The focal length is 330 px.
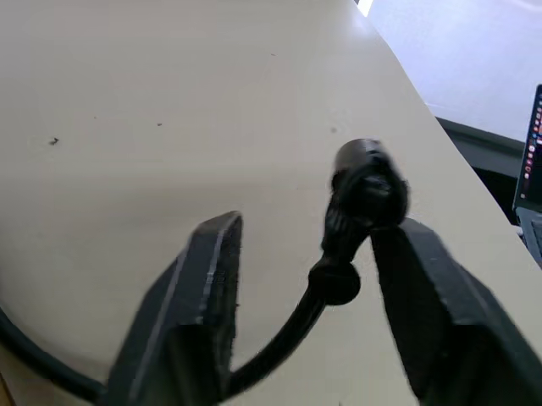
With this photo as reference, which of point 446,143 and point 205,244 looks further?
point 446,143

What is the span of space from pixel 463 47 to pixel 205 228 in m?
1.001

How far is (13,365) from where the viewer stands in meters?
0.130

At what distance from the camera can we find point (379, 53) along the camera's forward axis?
40.9 cm

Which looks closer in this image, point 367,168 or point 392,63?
point 367,168

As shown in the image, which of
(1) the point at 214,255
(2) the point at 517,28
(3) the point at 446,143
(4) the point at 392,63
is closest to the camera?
(1) the point at 214,255

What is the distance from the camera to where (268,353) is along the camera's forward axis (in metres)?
0.102

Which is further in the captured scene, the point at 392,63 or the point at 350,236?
the point at 392,63

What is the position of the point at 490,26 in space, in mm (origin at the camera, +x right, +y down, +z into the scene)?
(546, -438, 816)

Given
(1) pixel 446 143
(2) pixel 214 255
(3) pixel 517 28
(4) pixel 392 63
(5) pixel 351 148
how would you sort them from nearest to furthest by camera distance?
(2) pixel 214 255
(5) pixel 351 148
(1) pixel 446 143
(4) pixel 392 63
(3) pixel 517 28

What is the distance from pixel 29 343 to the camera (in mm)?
134

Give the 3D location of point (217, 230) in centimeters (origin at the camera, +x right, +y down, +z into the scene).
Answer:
(-1.3, 0.7, 8.0)

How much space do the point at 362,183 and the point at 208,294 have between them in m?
0.044

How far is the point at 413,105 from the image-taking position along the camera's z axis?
338 millimetres

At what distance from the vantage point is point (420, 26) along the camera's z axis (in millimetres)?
806

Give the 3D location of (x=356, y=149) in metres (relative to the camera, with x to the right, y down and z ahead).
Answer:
(0.023, -0.014, 0.090)

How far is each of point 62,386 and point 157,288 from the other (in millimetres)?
102

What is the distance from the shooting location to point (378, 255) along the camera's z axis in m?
0.093

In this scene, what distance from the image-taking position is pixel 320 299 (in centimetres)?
9.2

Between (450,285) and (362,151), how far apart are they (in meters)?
0.038

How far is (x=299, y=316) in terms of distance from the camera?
0.096 metres

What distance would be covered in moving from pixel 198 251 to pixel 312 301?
0.125ft

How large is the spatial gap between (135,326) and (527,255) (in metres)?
0.261
